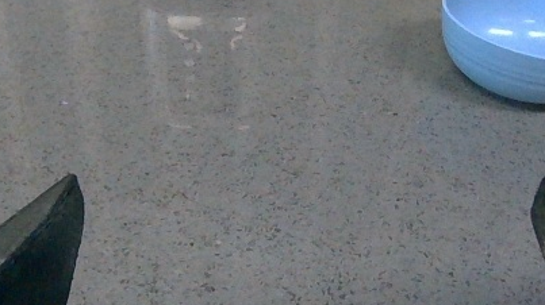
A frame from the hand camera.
[request] distance gripper fingertips→the blue bowl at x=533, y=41?
[reply] roughly 15.8 in
